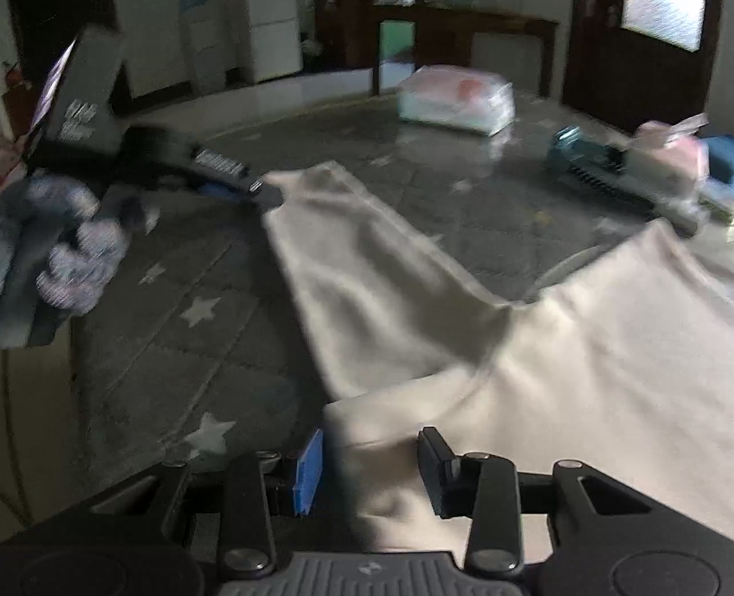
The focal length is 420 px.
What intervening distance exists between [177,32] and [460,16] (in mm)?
3049

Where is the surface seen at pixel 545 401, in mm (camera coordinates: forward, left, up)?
(188, -86, -48)

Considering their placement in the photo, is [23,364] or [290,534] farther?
[23,364]

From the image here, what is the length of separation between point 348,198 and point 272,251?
0.075 metres

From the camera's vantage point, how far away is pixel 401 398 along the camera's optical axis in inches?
7.00

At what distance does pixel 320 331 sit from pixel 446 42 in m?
2.789

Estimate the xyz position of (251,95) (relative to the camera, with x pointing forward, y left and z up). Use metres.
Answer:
(3.509, 1.055, 1.889)

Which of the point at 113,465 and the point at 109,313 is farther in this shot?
the point at 109,313

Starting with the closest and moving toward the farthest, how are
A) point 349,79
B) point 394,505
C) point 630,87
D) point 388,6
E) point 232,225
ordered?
point 394,505, point 232,225, point 630,87, point 388,6, point 349,79

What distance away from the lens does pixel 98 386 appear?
0.208 meters

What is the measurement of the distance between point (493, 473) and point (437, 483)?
0.060 feet

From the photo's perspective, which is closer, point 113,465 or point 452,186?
point 113,465

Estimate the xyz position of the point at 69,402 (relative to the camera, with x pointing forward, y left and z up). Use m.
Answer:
(0.198, 0.175, -0.056)

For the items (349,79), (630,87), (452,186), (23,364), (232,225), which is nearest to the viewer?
(23,364)

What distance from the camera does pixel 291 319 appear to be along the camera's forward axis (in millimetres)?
242

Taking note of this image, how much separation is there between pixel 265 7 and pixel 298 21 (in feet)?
1.707

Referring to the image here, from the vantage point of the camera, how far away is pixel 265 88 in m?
3.659

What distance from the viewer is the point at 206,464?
173 mm

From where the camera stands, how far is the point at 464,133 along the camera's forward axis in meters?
0.471

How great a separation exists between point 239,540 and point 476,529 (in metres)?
0.039

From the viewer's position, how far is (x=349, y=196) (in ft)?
1.077

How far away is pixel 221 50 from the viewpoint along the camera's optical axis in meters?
3.661

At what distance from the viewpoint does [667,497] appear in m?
0.146
